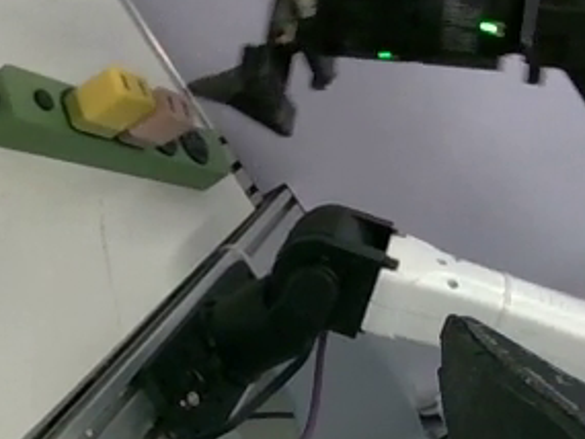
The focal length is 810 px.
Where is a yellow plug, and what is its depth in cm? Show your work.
Location: (115, 99)
Endpoints: (74, 124), (145, 82)
Span in pixels = √((145 - 74)² + (124 - 82)²) = 82 px
Actual span ≈ 5.5 cm
Depth = focal length · actual span / span in pixels = 810 · 5.5 / 82 = 54.3 cm
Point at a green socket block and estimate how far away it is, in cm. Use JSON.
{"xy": [29, 124], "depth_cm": 50.7}
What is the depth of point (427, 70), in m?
0.769
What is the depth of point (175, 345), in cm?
54.3
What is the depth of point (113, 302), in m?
0.538
